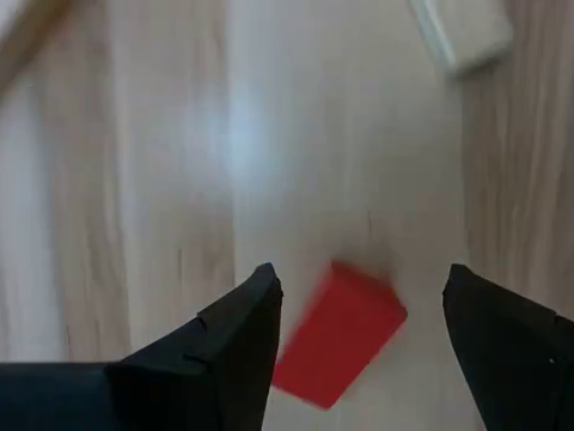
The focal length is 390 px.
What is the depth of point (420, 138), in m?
0.148
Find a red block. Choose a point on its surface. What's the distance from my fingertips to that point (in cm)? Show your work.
Where the fingertips would meet: at (361, 287), depth ≈ 11.0 cm
Red block: at (337, 333), depth ≈ 14.3 cm
Forward = object depth - fingertip depth = 14.3 - 11.0 = 3.3 cm
Right of the fingertips ≈ -0.6 cm
Down from the fingertips ≈ 2.3 cm
Total distance = √(forward² + right² + down²) = √(3.3² + (-0.6)² + 2.3²) = 4.1 cm
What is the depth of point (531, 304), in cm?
7.9
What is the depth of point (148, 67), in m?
0.141
